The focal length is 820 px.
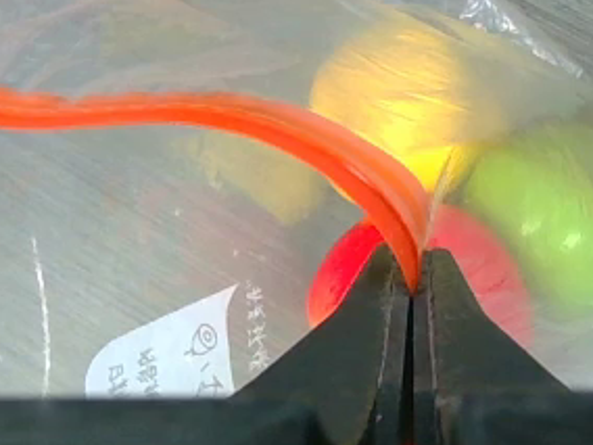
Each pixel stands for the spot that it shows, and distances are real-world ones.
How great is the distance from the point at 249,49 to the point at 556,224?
16.8 cm

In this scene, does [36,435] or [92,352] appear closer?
[36,435]

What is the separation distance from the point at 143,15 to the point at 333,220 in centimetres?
13.4

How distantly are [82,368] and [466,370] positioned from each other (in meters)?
0.35

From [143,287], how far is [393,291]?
12.00 inches

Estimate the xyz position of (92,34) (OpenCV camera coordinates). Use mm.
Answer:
(-96, -91, 406)

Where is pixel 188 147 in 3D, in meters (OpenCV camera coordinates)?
(-0.050, -0.037, 0.405)

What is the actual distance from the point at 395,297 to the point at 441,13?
0.28 meters

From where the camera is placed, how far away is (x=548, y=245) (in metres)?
0.29

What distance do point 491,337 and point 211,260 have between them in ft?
1.02

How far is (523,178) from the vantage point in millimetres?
300

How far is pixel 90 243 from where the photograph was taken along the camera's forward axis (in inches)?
16.39

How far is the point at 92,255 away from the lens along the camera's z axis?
0.42 m

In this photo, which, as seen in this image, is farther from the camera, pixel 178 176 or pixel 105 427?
pixel 178 176

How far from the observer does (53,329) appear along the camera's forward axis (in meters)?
0.42

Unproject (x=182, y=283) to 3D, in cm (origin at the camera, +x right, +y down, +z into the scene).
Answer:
(-5.3, 2.8, 40.6)

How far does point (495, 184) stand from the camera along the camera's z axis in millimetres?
299

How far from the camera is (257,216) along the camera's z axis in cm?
39.7

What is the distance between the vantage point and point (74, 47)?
408 millimetres

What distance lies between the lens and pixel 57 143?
420 millimetres
